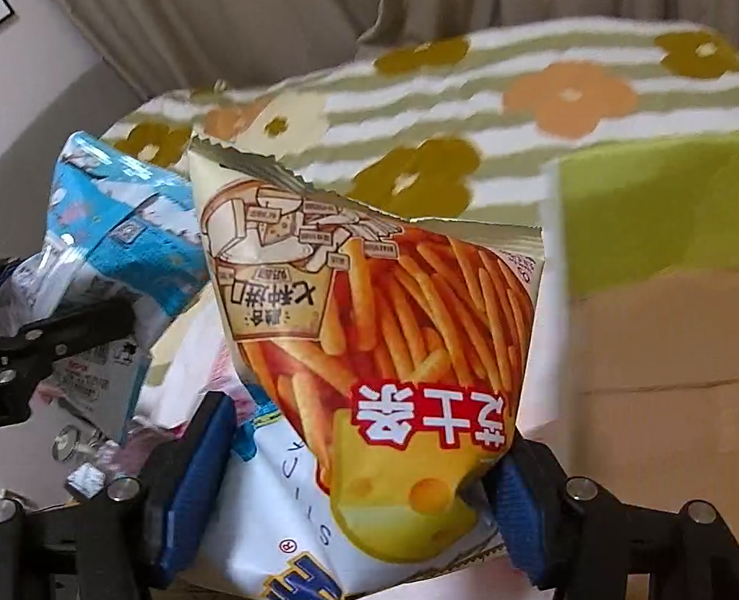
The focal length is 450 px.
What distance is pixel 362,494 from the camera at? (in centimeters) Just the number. 8.1
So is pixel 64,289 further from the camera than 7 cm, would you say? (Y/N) Y.
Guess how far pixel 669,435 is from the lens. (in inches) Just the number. 9.4
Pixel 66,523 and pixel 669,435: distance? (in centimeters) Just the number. 31.7
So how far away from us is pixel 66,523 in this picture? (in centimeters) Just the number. 6.4
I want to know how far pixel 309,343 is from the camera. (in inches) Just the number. 3.5
